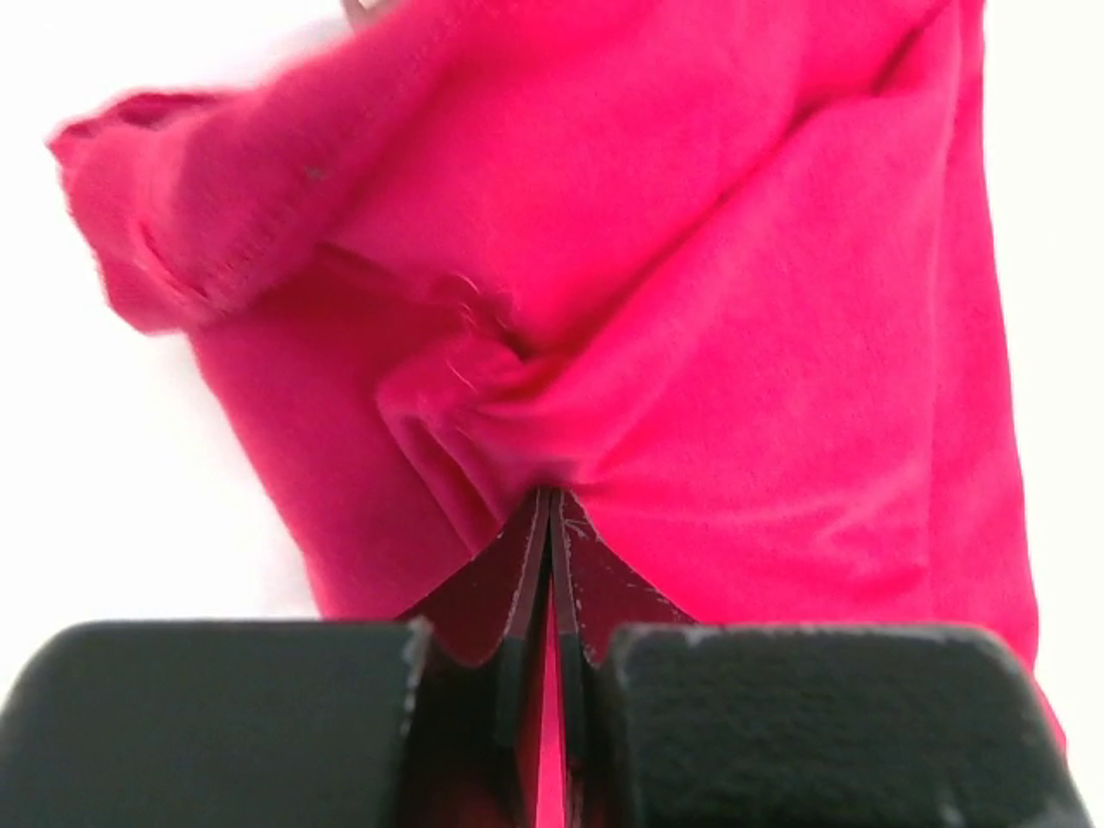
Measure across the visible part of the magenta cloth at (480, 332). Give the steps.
Physical size ≈ 18.4 cm
Edge pixels: (149, 332), (1003, 332)
Apparent size = 1003 - 149 = 854 px
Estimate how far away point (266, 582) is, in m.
0.162
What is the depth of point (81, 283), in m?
0.145
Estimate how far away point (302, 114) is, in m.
0.117
